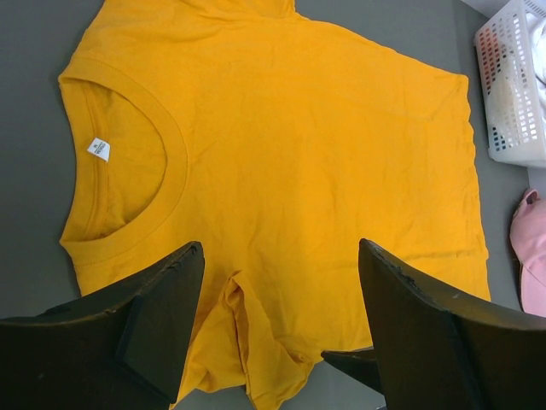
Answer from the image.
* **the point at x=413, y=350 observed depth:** 0.085 m.
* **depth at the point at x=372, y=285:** 0.123 m.
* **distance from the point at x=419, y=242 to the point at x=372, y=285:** 0.421 m.
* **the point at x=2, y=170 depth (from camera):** 0.252 m.
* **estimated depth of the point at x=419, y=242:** 0.503 m.
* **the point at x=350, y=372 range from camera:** 0.315 m.
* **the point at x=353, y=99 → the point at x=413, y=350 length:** 0.431 m.
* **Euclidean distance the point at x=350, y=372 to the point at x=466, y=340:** 0.289 m.
